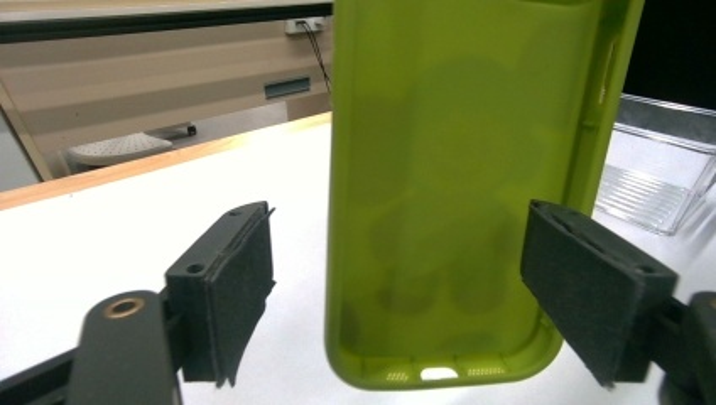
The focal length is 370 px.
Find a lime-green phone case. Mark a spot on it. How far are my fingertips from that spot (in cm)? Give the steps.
Where the fingertips would meet: pixel (389, 226), depth: about 11.4 cm
Lime-green phone case: pixel (478, 81), depth: about 11.5 cm
Forward = object depth - fingertip depth = 11.5 - 11.4 = 0.1 cm
Right of the fingertips: about 2.8 cm
Down from the fingertips: about -4.5 cm
Straight-line distance = sqrt(forward^2 + right^2 + down^2) = sqrt(0.1^2 + 2.8^2 + (-4.5)^2) = 5.3 cm
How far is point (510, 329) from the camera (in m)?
0.137
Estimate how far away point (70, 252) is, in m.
0.277
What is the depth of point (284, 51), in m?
1.480
